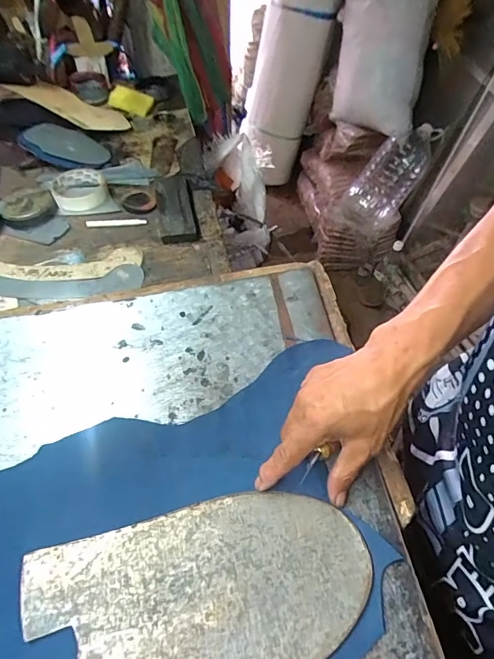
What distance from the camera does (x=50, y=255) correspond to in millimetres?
616

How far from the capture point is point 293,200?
212.8 centimetres

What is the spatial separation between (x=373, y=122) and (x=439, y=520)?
1663 mm

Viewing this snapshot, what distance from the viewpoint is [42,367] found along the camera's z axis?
475mm

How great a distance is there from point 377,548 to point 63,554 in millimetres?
255

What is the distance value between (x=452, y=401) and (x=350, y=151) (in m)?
1.563

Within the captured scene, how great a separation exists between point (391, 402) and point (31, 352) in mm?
385

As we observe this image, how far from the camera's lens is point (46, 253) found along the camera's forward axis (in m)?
0.622

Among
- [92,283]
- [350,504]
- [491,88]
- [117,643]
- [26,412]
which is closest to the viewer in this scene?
[117,643]

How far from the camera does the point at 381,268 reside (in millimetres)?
1702

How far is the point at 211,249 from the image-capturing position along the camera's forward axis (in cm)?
62.6

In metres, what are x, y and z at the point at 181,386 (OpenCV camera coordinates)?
(-0.069, 0.060, 0.456)

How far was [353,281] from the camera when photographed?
1.764 metres

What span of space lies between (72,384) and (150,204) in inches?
13.06

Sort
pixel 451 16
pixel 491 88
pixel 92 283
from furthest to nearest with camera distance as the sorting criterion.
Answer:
pixel 451 16 → pixel 491 88 → pixel 92 283

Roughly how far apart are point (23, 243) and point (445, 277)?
56.9 centimetres

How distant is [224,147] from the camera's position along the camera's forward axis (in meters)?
1.049

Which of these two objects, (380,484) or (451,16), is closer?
(380,484)

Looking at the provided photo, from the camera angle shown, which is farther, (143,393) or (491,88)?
(491,88)

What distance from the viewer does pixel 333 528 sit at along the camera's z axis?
362 mm

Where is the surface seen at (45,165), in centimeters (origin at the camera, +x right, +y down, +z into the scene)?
(-36.4, -29.6, 78.4)

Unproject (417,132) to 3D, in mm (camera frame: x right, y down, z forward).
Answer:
(627, -725, 1595)

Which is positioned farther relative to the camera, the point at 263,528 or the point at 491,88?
the point at 491,88
